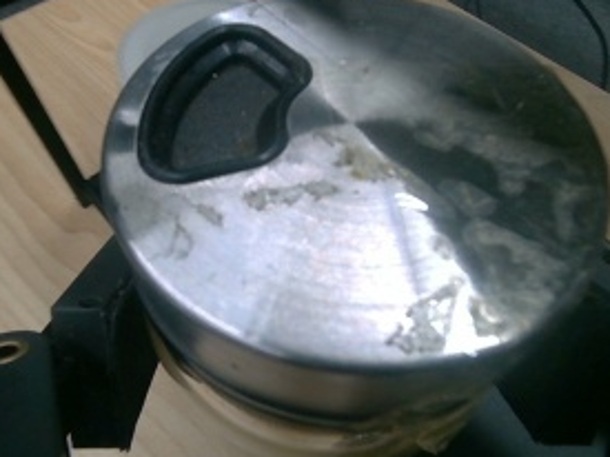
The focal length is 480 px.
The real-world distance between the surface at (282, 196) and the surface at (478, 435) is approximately 22.8cm.
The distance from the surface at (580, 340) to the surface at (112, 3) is 46.0cm.
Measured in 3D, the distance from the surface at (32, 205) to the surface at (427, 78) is 29.4cm.
